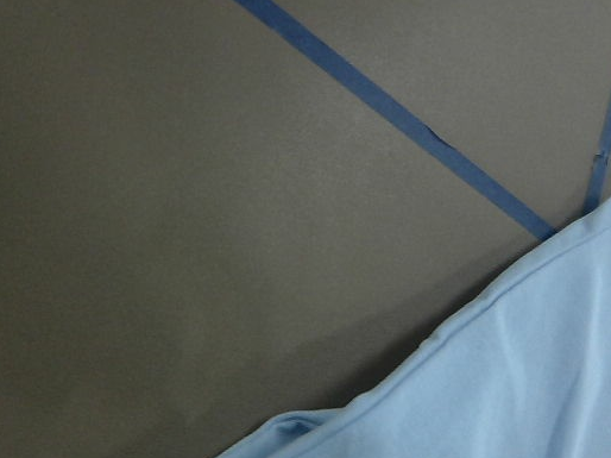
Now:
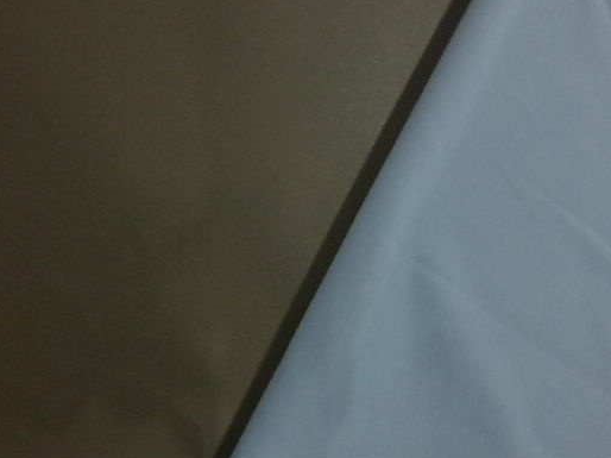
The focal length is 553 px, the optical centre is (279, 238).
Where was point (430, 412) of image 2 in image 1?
out of view
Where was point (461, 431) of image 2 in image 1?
out of view
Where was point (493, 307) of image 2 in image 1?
out of view
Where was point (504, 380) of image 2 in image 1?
out of view
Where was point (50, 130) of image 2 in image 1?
out of view
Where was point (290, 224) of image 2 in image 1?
out of view
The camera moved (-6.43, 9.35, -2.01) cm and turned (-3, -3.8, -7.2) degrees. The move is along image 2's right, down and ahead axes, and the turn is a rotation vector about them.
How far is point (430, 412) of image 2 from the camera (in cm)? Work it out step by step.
In image 1: out of view, so can't triangulate
Estimated depth ~ 20.3 cm
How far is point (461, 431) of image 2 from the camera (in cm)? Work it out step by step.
In image 1: out of view, so can't triangulate
Estimated depth ~ 20.9 cm
